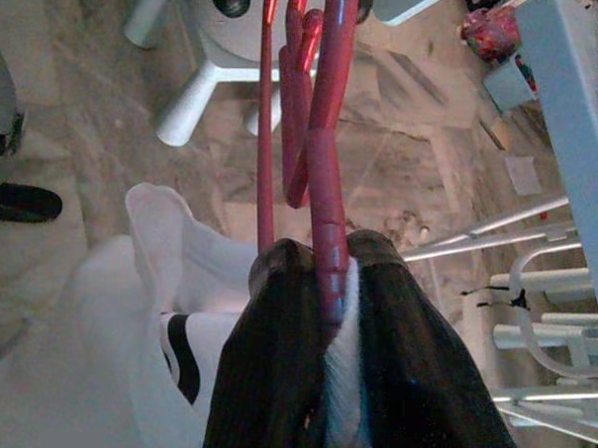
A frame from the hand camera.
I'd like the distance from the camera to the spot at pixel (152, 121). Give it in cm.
roughly 90.8 cm

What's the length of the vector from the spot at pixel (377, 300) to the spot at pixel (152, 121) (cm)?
roughly 94.5 cm

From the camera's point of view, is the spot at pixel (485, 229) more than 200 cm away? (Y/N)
N

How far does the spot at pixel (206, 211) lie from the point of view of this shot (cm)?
roughly 90.8 cm

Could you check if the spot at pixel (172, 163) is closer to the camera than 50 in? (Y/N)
Y

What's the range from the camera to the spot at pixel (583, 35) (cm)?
roughly 46.4 cm

